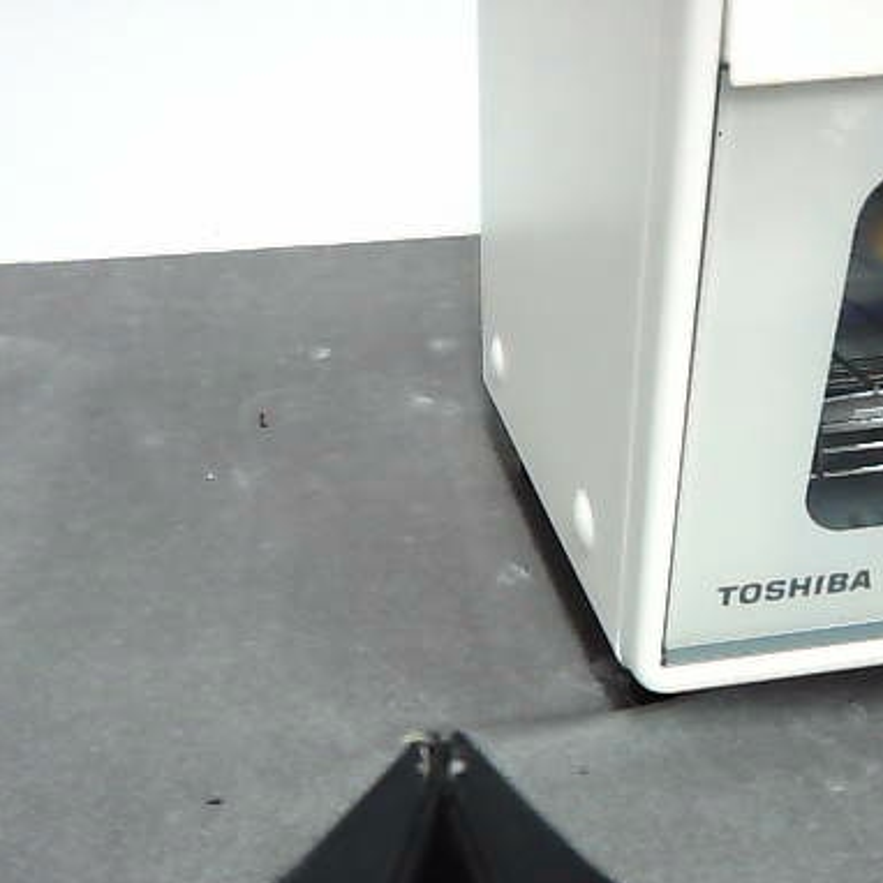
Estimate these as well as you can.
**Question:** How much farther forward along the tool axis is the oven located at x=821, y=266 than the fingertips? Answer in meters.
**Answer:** About 0.116 m.

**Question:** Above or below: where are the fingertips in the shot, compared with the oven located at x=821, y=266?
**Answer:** Below.

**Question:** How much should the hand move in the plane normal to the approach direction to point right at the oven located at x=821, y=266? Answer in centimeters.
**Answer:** Right 7.6 cm; up 5.1 cm.

